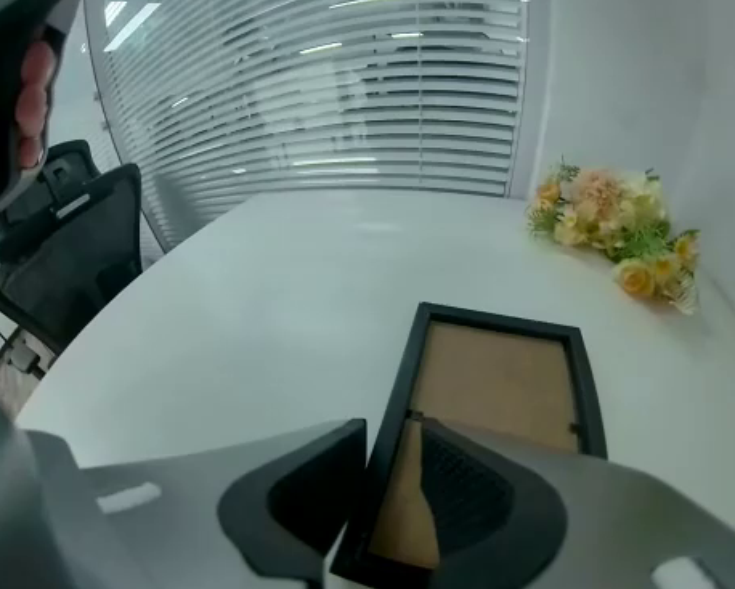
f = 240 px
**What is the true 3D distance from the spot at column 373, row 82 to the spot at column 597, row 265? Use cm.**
approx. 41 centimetres

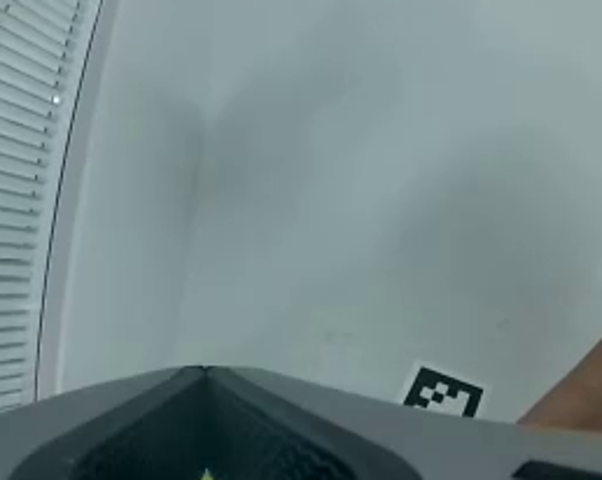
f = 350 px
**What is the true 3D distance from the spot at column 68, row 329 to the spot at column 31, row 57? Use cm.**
approx. 39 centimetres

